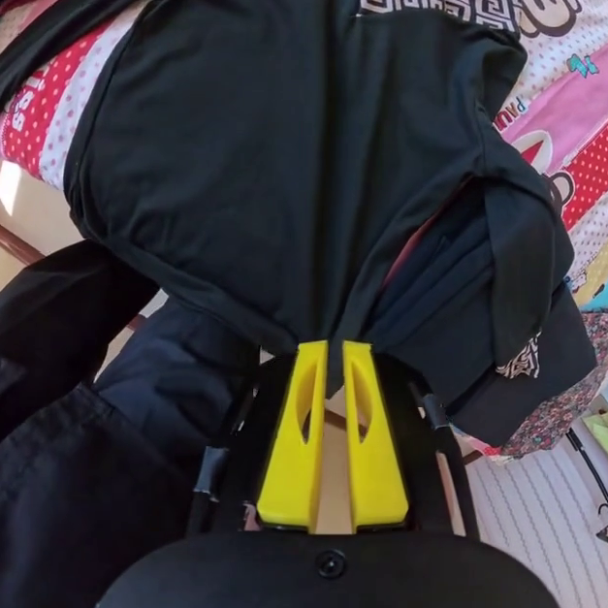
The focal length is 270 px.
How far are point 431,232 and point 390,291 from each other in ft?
0.21

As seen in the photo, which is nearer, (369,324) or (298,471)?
(298,471)

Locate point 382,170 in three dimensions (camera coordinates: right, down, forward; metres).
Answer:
(0.057, -0.105, 0.194)

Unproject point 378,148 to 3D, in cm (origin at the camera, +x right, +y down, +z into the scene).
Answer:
(5.3, -11.9, 18.7)

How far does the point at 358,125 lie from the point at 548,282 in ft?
0.79

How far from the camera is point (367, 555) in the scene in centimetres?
3.6

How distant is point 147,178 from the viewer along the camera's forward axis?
0.19 metres

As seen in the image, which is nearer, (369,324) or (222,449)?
(222,449)

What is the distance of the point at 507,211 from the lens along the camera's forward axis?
18.0 centimetres

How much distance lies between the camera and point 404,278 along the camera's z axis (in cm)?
23.1

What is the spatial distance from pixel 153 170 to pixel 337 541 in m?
0.24

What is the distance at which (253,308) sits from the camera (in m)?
0.25

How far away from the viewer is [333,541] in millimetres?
40

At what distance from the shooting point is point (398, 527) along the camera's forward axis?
4.8cm

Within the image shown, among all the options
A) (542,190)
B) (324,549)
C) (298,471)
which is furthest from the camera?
(542,190)

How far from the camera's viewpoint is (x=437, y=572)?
30 millimetres

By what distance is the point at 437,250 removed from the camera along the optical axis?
217 millimetres

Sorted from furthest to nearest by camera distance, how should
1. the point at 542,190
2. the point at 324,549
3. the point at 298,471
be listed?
the point at 542,190 → the point at 298,471 → the point at 324,549

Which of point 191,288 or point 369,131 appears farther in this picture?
point 191,288

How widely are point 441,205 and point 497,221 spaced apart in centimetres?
4.8

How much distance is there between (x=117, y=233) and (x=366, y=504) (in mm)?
272

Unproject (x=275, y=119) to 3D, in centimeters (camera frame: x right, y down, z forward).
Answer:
(-2.2, -13.0, 17.2)

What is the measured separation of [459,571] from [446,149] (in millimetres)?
242
